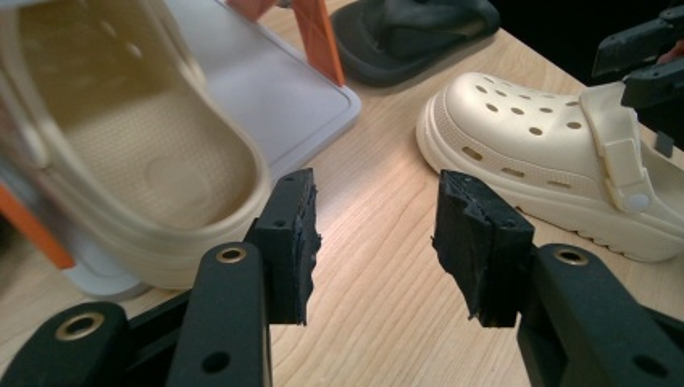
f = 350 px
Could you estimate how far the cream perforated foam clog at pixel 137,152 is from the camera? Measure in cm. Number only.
18.8
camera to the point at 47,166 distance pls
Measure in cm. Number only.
15.2
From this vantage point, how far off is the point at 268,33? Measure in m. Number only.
0.326
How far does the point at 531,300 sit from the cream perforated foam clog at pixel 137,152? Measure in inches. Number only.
7.7
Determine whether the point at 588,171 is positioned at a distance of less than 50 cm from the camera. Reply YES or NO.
YES
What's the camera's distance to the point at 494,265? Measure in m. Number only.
0.076
